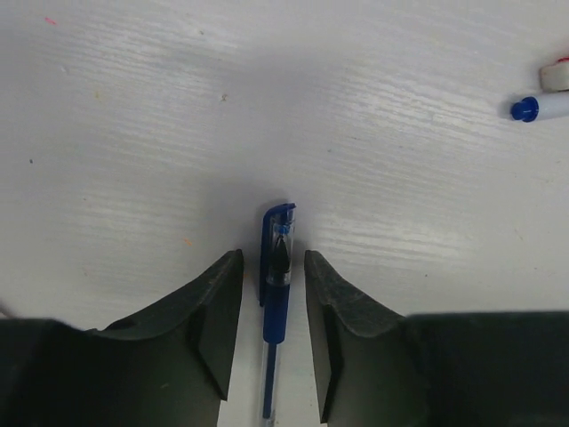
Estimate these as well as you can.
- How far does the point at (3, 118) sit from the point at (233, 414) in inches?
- ~6.6 in
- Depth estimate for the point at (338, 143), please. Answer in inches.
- ~5.4 in
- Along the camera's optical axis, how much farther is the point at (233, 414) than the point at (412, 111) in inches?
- ~1.8 in
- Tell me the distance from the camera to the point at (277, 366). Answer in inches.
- ~6.8 in
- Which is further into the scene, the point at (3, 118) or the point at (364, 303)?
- the point at (3, 118)
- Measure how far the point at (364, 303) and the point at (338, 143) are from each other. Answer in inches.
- ~2.8 in
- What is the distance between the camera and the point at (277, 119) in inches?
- ~5.2 in
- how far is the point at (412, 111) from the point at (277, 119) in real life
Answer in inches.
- ~2.1 in
